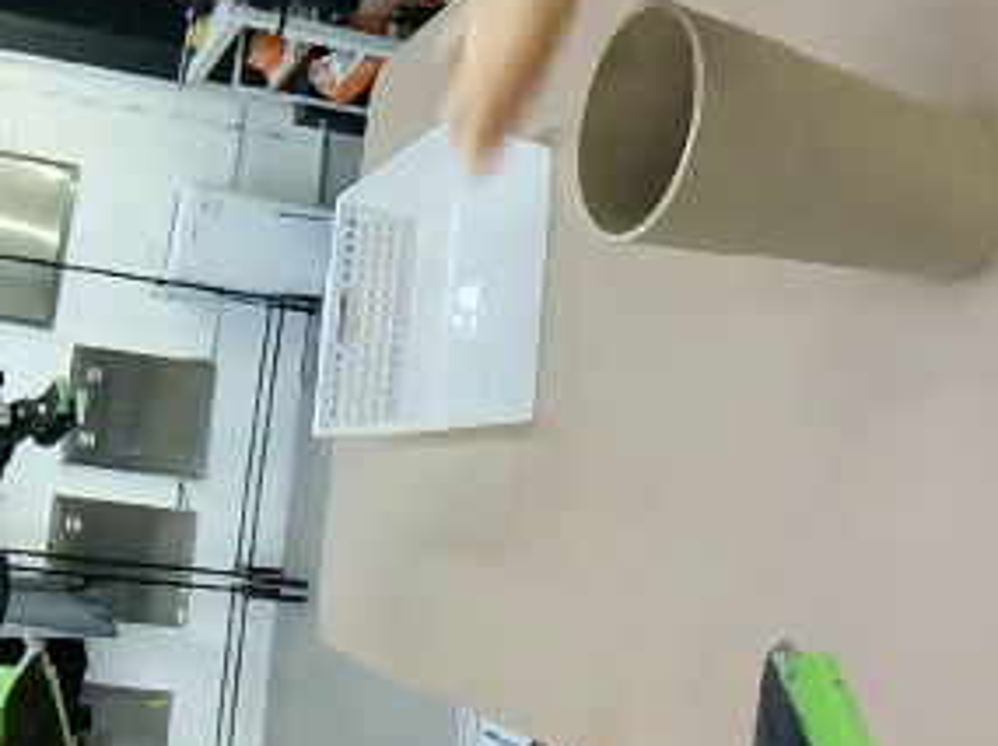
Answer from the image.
The physical width of the tan cup located at (x=723, y=138) comes out to 70 mm.
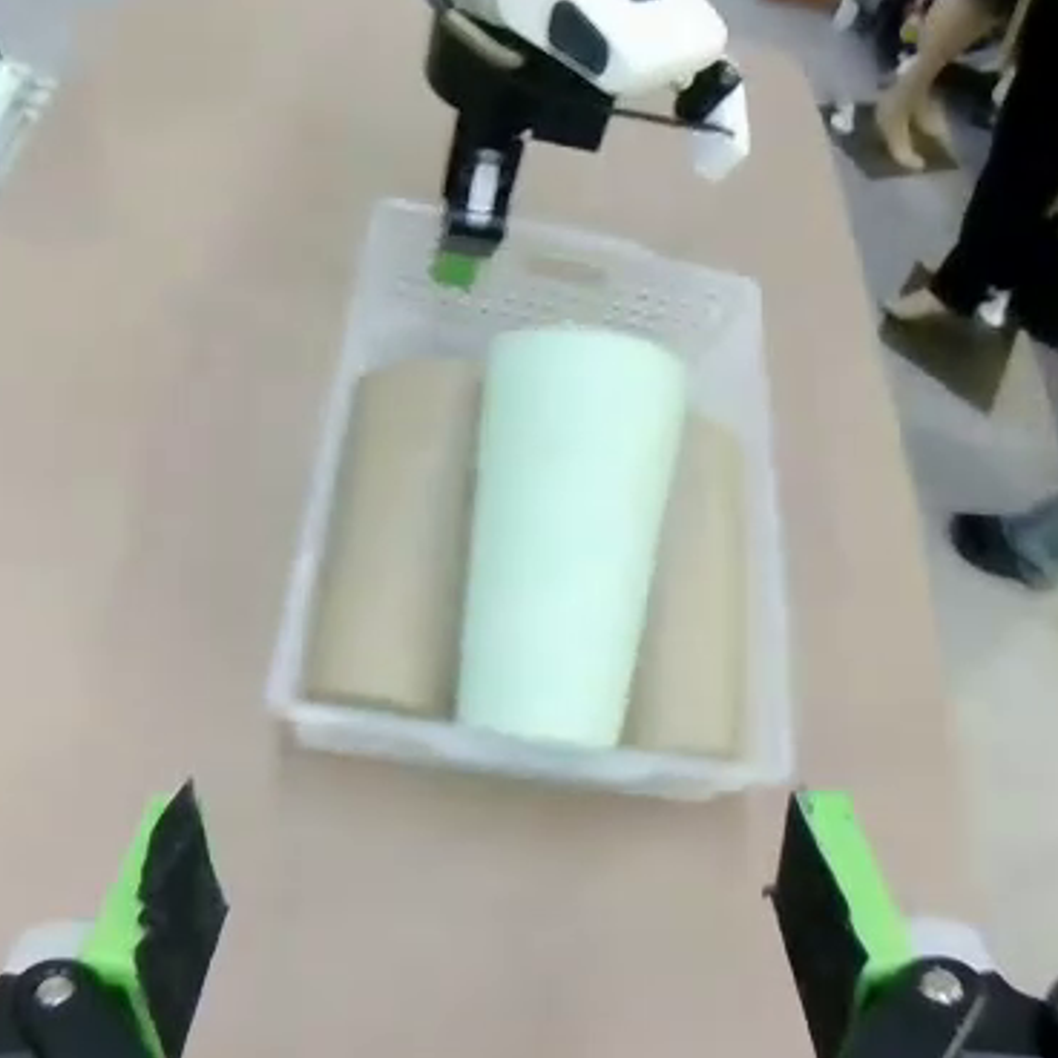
The physical width of the mint cup located at (x=585, y=403) comes out to 70 mm.
